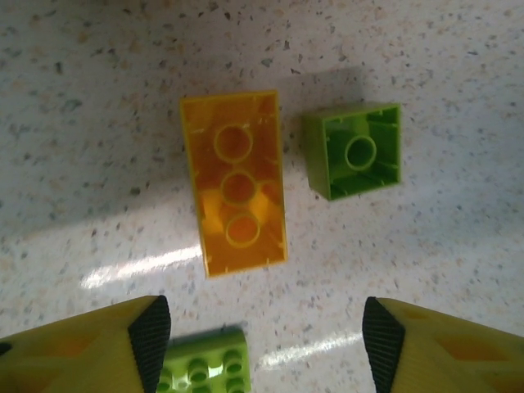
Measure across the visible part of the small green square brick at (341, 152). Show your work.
Actual size ≈ 3.6 cm
Endpoints: (305, 156), (400, 146)
Size in the image = √((400 − 305)² + (156 − 146)²) = 96 px
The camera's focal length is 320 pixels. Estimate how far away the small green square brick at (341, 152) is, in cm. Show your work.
Distance = focal length × actual size ÷ size in the image = 320 × 3.6 ÷ 96 = 12.0 cm
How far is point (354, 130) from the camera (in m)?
0.12
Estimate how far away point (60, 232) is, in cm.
12.0
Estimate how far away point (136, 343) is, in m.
0.07
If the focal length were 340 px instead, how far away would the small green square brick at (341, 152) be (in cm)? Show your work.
Distance = focal length × actual size ÷ size in the image = 340 × 3.6 ÷ 96 = 12.8 cm
